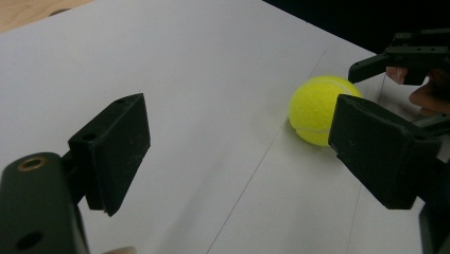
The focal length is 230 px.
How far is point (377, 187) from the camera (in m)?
0.076
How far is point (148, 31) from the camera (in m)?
0.296
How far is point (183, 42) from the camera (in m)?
0.296
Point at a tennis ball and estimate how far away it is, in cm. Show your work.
Pixel: (314, 97)
Endpoints: (299, 135), (339, 77)
Span in pixels = √((339 − 299)² + (135 − 77)²) = 70 px
Physical span ≈ 6.2 cm
Depth = focal length × physical span ÷ span in pixels = 230 × 6.2 ÷ 70 = 20.4 cm
